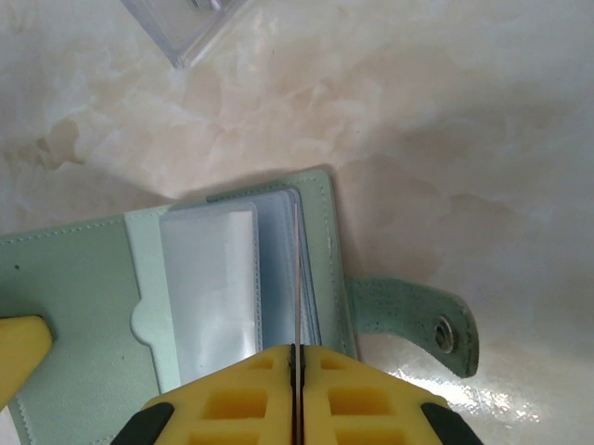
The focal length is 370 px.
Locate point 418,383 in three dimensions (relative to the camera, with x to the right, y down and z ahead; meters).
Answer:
(0.044, 0.057, 0.131)

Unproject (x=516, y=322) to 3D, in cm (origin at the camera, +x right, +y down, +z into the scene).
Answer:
(7.0, 3.1, 11.6)

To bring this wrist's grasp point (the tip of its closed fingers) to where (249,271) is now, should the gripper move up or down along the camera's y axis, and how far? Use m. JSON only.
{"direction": "up", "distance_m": 0.019}

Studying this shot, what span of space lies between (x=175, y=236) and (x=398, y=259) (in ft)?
0.279

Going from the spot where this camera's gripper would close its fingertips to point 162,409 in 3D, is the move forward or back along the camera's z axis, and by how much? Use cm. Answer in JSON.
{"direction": "back", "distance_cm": 3.2}

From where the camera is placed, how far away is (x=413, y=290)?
0.128 m

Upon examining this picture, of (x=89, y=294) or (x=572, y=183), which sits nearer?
(x=572, y=183)

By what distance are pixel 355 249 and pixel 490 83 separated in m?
0.071

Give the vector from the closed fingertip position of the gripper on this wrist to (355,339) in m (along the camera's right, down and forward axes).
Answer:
(0.022, 0.008, 0.046)

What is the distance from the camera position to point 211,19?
15.7 centimetres

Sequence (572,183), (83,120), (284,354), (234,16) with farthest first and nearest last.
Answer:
(83,120), (234,16), (572,183), (284,354)

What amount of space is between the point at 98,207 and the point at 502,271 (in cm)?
19.3

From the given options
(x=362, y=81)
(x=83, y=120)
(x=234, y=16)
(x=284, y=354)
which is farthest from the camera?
(x=83, y=120)

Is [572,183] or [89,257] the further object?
[89,257]

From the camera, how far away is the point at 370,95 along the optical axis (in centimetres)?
13.1

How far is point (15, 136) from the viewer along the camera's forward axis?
0.226 meters

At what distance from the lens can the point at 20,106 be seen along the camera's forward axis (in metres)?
0.221

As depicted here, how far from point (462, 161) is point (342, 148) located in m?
0.042

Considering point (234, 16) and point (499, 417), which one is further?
point (234, 16)

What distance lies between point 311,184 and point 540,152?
0.076 meters

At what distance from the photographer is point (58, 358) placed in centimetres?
15.7

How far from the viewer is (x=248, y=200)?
13.9 cm

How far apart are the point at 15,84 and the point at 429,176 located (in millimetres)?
249

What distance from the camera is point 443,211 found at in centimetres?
12.3

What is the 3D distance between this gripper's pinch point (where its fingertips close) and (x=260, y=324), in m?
0.040

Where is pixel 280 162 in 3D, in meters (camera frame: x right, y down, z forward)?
(-0.007, -0.026, 0.148)

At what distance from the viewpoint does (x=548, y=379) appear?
0.113m
